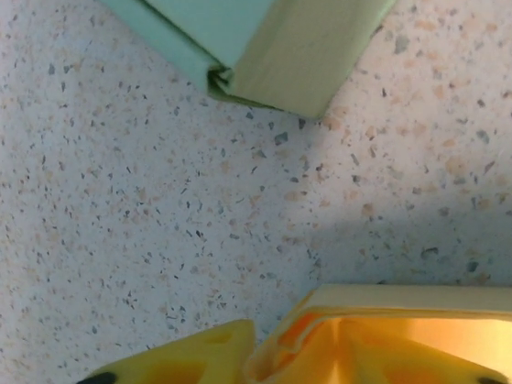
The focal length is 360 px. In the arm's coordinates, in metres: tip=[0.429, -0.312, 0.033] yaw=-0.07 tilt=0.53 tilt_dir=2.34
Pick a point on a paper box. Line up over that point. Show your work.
Paper box: pixel (279, 48)
Spot straight below the gripper: (296, 338)
Gap right in the image ≈ 0.005 m (as if seen from straight overhead; perspective puts the point's pixel left of the landing spot)
Gap up in the image ≈ 0.067 m
Image right, in the arm's axes = (cos(yaw), sin(yaw)) = (cos(-0.07), sin(-0.07)) = (0.998, -0.070)
Image up, in the arm's axes = (-sin(yaw), cos(yaw)) = (0.070, 0.998)
Move = gap right × image right + gap up × image up = 0.005 × (0.998, -0.070) + 0.067 × (0.070, 0.998) = (0.010, 0.067) m
Goal = tip + move = (0.429, -0.312) + (0.010, 0.067) = (0.439, -0.245) m
Length of the move = √(0.010² + 0.067²) = 0.068 m
Lined up before moving (within 0.02 m)? 0.068 ≥ 0.02, so no
